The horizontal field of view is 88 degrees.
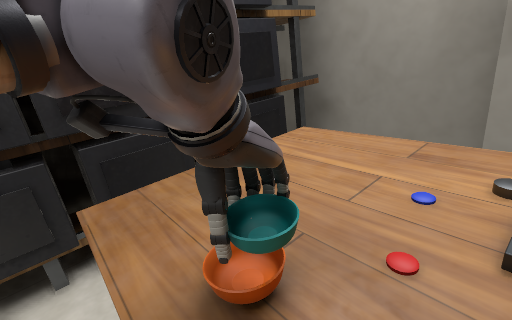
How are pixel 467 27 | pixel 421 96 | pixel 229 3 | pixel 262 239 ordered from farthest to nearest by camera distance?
pixel 421 96 → pixel 467 27 → pixel 262 239 → pixel 229 3

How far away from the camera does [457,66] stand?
2.152m

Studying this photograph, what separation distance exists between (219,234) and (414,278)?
0.811 feet

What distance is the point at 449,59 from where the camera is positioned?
2.177 metres

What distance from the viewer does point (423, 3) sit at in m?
2.189

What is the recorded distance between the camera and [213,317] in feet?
1.018

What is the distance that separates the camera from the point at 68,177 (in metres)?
2.057

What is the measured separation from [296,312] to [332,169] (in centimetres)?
40.4

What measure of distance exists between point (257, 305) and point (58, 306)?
1.659 m

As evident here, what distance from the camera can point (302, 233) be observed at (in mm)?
434

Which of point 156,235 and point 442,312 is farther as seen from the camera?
point 156,235

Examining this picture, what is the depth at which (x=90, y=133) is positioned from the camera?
200 mm

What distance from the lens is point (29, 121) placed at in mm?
1848

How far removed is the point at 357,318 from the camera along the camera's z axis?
0.286 metres

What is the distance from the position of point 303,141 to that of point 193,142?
730 millimetres

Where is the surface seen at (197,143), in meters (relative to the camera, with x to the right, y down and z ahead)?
(-0.041, -0.012, 0.188)

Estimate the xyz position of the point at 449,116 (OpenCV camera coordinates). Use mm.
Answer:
(1670, -375, 2304)

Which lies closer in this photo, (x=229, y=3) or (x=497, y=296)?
(x=229, y=3)

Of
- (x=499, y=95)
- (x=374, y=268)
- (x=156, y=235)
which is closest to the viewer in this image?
(x=374, y=268)

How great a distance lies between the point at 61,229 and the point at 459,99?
116.57 inches

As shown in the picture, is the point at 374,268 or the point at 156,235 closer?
the point at 374,268

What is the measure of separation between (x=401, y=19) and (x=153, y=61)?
2.850 m

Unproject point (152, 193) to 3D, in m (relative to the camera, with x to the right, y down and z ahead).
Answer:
(-0.254, 0.082, 0.656)
